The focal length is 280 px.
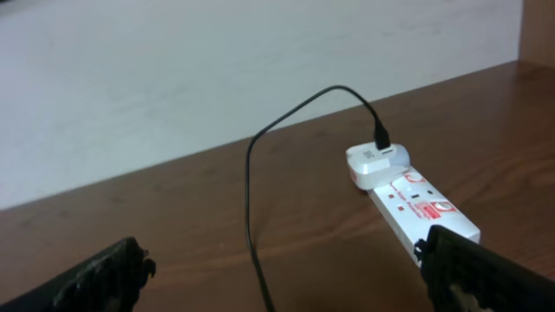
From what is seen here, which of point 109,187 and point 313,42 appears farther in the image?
point 109,187

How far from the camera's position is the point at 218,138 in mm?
618

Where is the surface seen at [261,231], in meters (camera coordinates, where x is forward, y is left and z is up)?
(0.362, 0.017, -0.099)

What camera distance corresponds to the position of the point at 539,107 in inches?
16.96

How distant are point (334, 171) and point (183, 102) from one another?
1.120 ft

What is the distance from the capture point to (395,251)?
285 millimetres

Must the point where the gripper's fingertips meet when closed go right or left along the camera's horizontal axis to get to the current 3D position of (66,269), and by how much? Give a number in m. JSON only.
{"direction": "left", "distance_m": 0.302}

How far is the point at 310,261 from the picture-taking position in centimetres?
30.2

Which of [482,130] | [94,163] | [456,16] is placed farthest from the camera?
[94,163]

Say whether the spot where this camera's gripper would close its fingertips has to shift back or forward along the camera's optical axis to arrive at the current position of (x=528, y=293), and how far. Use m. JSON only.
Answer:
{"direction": "back", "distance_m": 0.039}

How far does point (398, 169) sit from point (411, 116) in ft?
0.758

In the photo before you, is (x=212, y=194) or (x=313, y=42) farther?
(x=313, y=42)

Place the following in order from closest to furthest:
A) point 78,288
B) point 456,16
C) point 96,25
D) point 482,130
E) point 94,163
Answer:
point 78,288, point 482,130, point 96,25, point 456,16, point 94,163

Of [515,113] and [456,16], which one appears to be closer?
[515,113]

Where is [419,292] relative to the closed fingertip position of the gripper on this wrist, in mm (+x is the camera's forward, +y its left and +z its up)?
(149, -126, -86)

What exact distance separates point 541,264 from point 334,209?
0.643ft

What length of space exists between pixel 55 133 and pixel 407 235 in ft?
2.225

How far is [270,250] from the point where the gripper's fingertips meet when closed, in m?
0.248

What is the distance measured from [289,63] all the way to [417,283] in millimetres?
441

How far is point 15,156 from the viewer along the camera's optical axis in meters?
0.600

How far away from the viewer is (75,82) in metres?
0.543

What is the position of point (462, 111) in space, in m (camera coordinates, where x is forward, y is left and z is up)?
(0.480, -0.323, 0.075)

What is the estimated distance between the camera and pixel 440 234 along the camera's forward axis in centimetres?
8.3

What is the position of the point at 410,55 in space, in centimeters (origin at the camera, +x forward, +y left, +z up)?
(57.4, -27.8, 20.5)

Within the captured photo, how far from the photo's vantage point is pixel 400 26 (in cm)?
54.7

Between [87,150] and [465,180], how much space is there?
0.694 m

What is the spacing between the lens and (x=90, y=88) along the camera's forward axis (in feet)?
1.806
